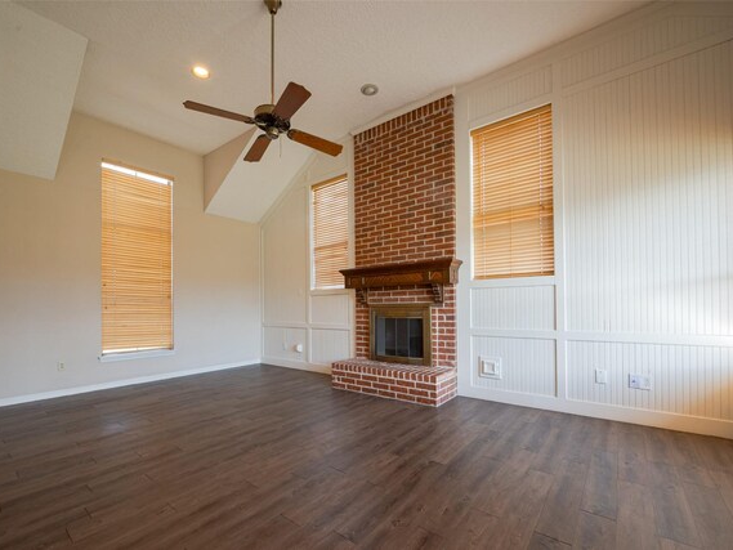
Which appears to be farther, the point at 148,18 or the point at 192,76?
the point at 192,76

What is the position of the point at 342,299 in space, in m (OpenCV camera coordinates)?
(-0.35, 0.35, 5.00)

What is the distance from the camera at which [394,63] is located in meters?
3.52

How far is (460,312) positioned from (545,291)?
0.88 meters

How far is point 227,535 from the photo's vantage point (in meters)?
1.62

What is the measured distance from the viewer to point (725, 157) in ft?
8.63

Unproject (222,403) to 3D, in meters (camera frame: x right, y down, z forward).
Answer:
(-1.54, 1.37, 3.71)

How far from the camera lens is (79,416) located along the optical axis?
332cm

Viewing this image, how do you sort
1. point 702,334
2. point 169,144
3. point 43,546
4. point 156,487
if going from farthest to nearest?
point 169,144, point 702,334, point 156,487, point 43,546

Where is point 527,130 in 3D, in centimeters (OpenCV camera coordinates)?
(164, -147, 357)

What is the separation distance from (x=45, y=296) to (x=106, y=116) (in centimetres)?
232

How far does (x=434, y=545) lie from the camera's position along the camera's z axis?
1.53m

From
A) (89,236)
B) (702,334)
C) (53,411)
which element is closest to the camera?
(702,334)

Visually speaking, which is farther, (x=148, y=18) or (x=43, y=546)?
(x=148, y=18)

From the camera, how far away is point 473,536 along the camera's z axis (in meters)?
1.59

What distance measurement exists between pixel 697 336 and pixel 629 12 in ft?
8.90

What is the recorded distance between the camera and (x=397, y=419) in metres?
3.13

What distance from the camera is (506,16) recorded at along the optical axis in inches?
115

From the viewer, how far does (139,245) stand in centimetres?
486

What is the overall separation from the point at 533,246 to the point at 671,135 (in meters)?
1.33

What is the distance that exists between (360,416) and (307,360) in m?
2.35

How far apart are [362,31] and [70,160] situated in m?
3.81

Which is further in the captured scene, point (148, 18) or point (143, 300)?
point (143, 300)
